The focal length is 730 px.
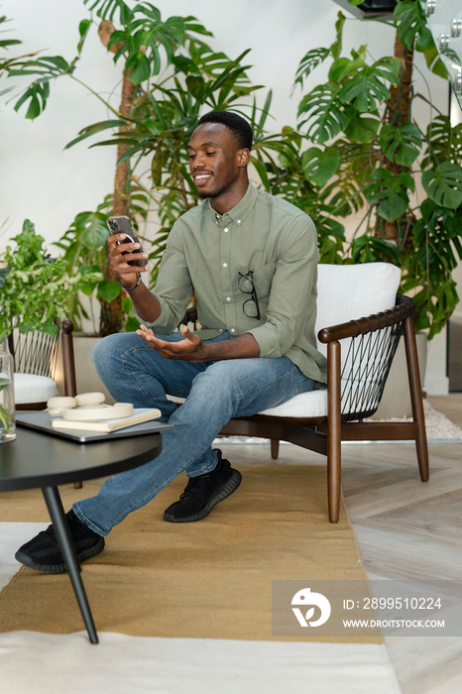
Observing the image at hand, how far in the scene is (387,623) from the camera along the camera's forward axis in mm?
1400

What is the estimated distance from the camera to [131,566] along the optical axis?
1.69 meters

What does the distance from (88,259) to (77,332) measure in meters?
0.45

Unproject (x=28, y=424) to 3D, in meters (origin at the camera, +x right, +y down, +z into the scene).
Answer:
(-0.43, 0.16, 1.54)

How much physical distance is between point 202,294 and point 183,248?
0.17 metres

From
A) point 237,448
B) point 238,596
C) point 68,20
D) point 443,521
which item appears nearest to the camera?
point 238,596

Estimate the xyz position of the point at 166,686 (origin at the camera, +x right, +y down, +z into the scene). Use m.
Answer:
(-0.10, 0.54, 1.16)

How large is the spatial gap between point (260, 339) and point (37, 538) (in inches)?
30.2

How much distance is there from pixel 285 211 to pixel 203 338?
1.52 feet

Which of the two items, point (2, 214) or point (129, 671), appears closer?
point (129, 671)

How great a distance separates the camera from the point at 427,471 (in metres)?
2.50

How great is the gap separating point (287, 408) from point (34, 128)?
3171 mm

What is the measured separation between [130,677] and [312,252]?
4.30 feet

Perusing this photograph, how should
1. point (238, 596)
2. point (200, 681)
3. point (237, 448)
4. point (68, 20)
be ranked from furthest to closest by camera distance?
point (68, 20)
point (237, 448)
point (238, 596)
point (200, 681)

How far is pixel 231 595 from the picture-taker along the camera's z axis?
153cm

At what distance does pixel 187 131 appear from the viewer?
3232 mm

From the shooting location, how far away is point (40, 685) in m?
1.16

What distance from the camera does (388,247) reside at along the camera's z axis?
11.1 ft

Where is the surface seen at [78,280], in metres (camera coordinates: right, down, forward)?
(-0.31, -0.14, 1.51)

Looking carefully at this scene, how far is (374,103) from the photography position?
2982 millimetres

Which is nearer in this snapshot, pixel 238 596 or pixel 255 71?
pixel 238 596

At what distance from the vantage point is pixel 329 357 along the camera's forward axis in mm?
1999

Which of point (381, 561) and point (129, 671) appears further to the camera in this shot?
point (381, 561)
